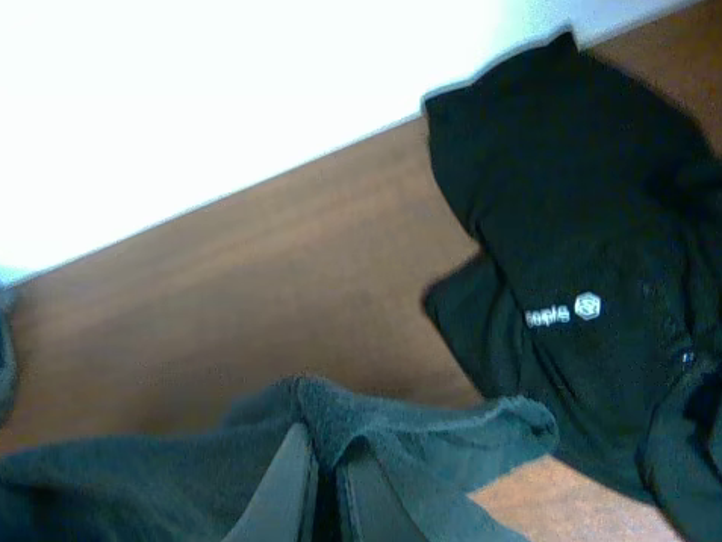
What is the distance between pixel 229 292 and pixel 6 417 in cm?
36.7

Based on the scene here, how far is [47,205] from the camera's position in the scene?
0.69 metres

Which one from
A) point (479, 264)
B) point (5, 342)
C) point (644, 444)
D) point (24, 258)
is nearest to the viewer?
point (644, 444)

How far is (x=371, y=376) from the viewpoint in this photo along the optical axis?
54.7 cm

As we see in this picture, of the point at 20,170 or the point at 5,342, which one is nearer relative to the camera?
the point at 20,170

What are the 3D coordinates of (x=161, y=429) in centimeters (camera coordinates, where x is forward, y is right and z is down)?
(58.2, -24.4, 19.3)

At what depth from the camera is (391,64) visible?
0.65 m

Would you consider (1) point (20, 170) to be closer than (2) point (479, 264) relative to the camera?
No

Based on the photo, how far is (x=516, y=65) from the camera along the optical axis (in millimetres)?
688

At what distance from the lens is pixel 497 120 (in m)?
0.66

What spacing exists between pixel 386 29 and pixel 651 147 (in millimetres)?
340

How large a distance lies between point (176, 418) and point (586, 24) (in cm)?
74.7

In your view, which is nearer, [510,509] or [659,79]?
[510,509]

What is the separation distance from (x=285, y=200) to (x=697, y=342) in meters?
0.51

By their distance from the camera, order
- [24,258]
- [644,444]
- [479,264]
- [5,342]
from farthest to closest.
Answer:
[24,258] → [5,342] → [479,264] → [644,444]

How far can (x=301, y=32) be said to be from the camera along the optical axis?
1.918ft

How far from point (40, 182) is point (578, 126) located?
0.72 meters

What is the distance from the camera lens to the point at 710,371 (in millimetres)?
456

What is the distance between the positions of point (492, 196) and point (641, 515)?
13.98 inches

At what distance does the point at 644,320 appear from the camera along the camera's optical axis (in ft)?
1.61

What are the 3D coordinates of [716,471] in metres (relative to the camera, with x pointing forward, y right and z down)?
(0.418, 0.287, 0.162)

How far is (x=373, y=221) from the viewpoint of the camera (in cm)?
65.3

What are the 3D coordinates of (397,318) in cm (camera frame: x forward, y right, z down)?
(57.3, 4.1, 5.5)
